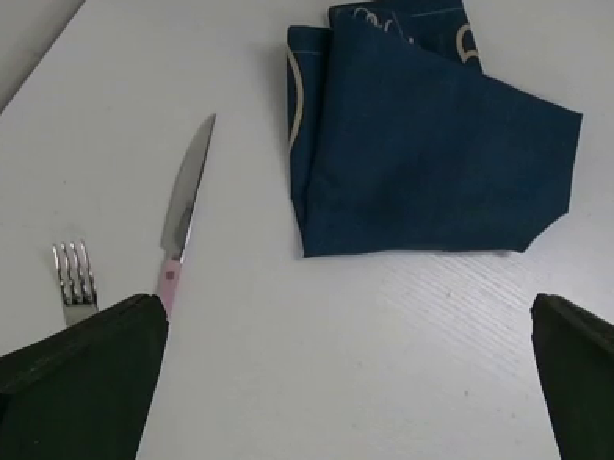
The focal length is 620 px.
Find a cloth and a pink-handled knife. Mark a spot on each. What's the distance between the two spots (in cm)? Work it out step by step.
Cloth: pixel (422, 130), depth: about 48.1 cm
Pink-handled knife: pixel (185, 204), depth: about 47.3 cm
Offset in the image plane: about 19.2 cm
Depth offset = 48.1 - 47.3 = 0.8 cm
Total distance = sqrt(offset in the image plane^2 + depth offset^2) = sqrt(19.2^2 + 0.8^2) = 19.2 cm
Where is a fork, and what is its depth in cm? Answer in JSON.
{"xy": [75, 276], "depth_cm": 44.8}
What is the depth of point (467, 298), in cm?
50.2
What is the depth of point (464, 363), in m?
0.493
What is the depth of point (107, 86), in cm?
47.7
